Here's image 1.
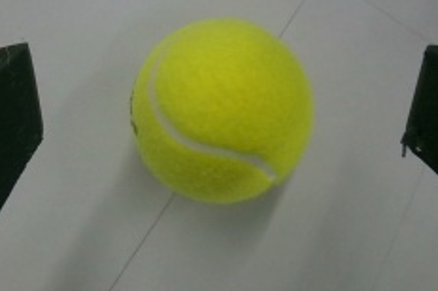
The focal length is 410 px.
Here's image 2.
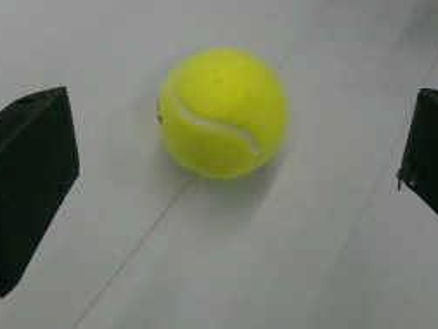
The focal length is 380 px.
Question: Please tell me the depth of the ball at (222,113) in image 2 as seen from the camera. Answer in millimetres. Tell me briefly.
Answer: It's about 166 mm away.

